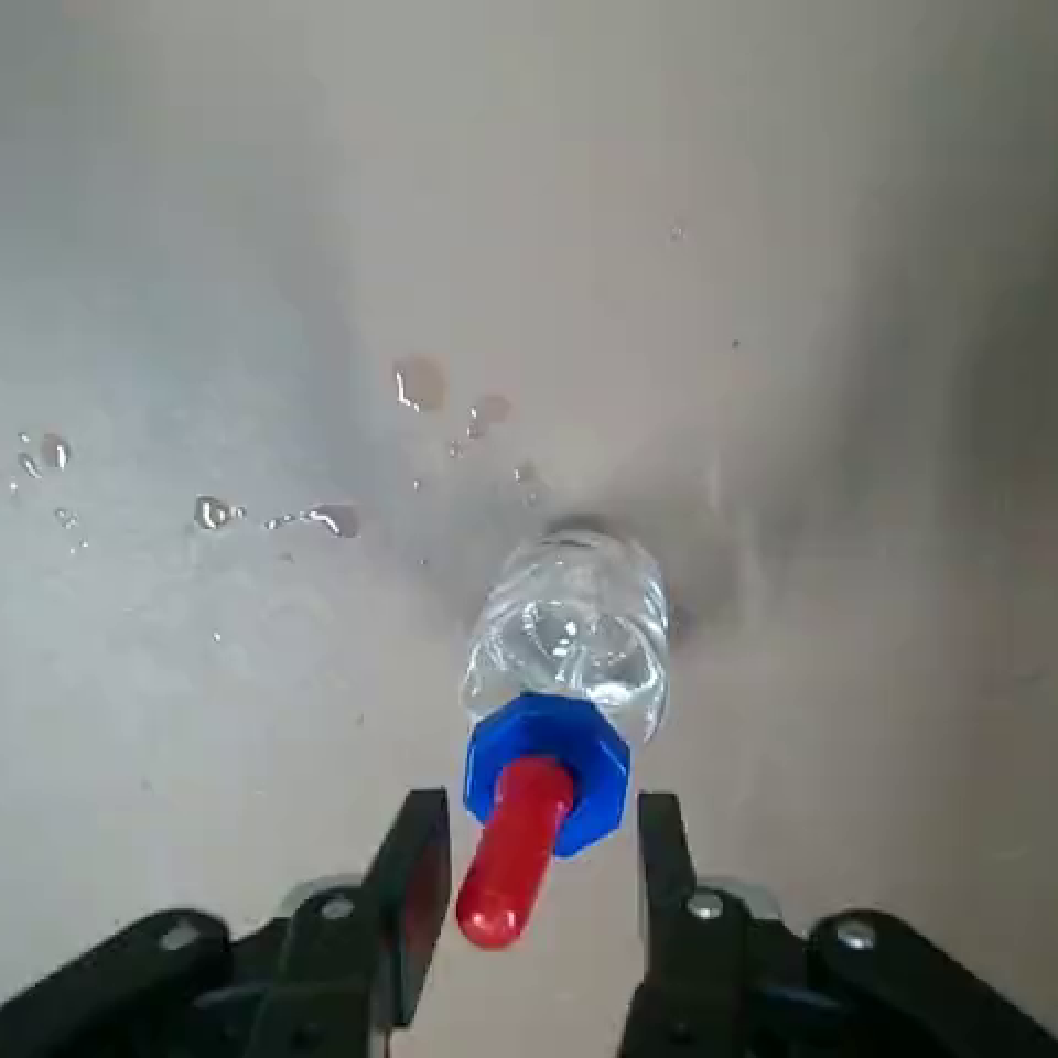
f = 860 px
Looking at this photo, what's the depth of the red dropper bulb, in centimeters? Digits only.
16

